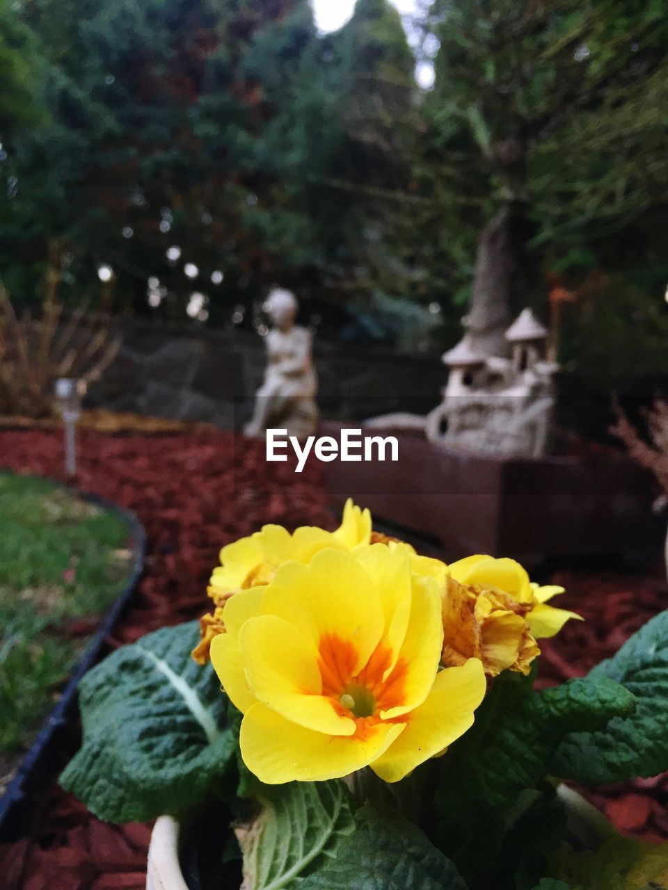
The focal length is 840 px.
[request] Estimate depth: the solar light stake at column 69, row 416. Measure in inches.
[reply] Relative to the camera, the solar light stake at column 69, row 416 sits at a depth of 94.4 in.
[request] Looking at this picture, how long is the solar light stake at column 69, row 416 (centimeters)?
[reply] Measured end to end, the solar light stake at column 69, row 416 is approximately 28.4 cm.
